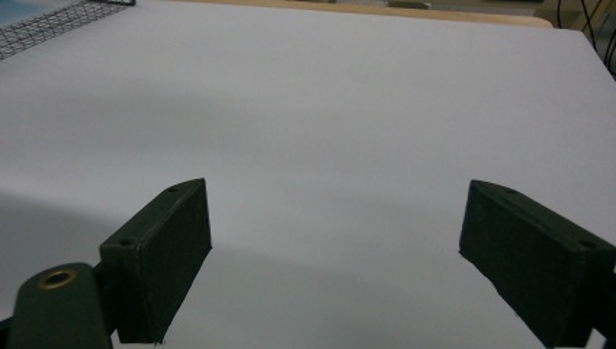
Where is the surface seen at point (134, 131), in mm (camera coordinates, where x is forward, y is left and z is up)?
(241, 133, 33)

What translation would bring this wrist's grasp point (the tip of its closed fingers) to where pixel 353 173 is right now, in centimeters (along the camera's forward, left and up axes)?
(8.7, -2.0, 0.7)

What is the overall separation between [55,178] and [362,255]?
0.669 ft

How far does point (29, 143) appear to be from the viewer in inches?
9.31

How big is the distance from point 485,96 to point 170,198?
262mm

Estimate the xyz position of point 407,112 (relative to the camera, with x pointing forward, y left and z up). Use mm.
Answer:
(245, -78, 48)

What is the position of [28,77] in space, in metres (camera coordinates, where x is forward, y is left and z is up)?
(0.314, 0.279, 0.096)

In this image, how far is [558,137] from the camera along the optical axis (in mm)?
217

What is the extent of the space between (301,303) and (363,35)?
0.311m

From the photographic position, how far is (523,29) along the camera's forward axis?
1.156 feet

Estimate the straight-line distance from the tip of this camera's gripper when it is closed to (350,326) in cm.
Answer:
6.3

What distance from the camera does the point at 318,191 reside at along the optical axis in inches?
7.48

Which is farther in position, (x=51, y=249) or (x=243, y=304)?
(x=51, y=249)

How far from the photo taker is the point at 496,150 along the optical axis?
210 millimetres

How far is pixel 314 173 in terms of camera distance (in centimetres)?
20.1

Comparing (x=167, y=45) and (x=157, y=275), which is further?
(x=167, y=45)

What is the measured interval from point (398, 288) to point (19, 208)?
22.3 cm

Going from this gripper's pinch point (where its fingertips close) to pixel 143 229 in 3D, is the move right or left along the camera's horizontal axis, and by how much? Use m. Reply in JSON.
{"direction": "left", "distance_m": 0.045}

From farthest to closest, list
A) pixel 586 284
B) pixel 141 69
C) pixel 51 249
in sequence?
pixel 141 69 > pixel 51 249 > pixel 586 284

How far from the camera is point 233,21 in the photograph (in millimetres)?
410

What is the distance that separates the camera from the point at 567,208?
17.3 cm

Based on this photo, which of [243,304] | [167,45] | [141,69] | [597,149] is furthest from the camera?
[167,45]

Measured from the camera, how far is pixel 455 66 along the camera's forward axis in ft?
0.976

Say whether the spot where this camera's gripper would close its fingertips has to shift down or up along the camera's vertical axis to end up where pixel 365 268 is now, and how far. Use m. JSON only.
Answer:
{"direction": "down", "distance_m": 0.039}

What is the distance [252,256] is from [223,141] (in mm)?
100

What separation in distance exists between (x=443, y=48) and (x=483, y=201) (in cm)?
28.9
